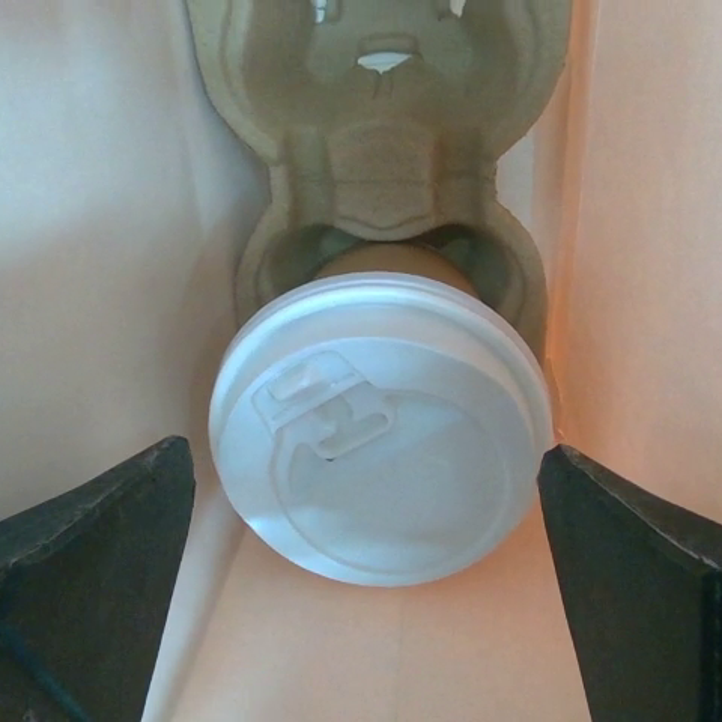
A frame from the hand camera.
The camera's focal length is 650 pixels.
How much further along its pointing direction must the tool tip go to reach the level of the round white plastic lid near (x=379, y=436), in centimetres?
Roughly 0.6 centimetres.

